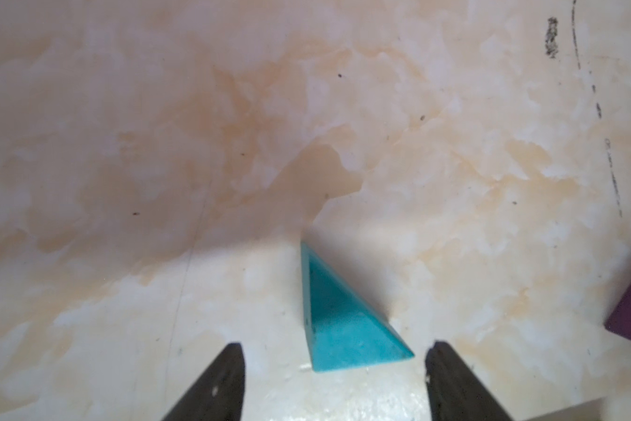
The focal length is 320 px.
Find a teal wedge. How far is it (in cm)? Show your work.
Pixel: (347, 322)
Edges: (308, 349), (360, 297)
Apparent size = √((360 − 308)² + (349 − 297)²) = 74 px
Actual size ≈ 2.6 cm
Distance from the camera = focal length × actual size / apparent size = 320 × 2.6 / 74 = 11.2 cm
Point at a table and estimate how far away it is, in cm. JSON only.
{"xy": [171, 99], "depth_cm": 13.3}
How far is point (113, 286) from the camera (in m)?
0.13
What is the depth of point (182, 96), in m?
0.13
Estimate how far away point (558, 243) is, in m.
0.17
